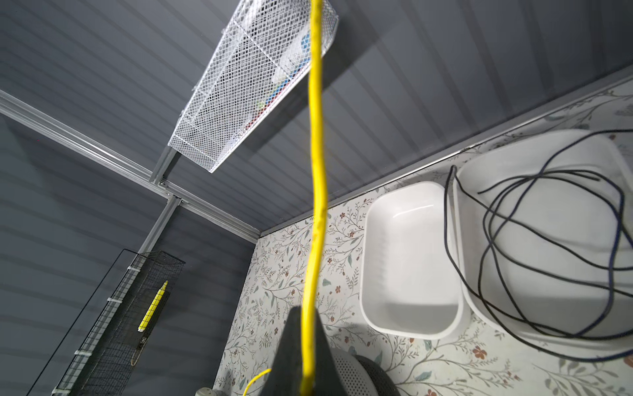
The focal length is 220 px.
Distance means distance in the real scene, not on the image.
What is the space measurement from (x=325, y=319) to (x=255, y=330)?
0.978 feet

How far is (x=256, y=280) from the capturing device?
0.837 m

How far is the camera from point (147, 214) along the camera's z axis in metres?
0.799

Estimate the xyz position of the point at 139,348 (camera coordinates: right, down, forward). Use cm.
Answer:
(-42.5, 37.5, 57.1)

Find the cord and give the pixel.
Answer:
(446, 222)

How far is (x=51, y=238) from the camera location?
0.628 metres

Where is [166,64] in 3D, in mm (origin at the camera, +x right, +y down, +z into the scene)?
(-295, -257, 475)

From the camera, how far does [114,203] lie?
0.747 m

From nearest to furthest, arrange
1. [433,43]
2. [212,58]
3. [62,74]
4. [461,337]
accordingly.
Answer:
[461,337]
[433,43]
[212,58]
[62,74]

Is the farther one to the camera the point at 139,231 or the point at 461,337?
the point at 139,231

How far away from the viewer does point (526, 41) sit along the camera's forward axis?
0.339 metres

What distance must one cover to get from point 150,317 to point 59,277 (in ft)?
0.926

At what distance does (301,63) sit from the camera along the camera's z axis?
1.021 feet

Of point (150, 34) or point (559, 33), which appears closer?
point (559, 33)

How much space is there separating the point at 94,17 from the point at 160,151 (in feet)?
1.177

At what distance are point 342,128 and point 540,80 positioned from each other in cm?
34.7

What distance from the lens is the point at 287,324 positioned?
0.081 m

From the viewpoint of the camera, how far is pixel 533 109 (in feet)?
1.324
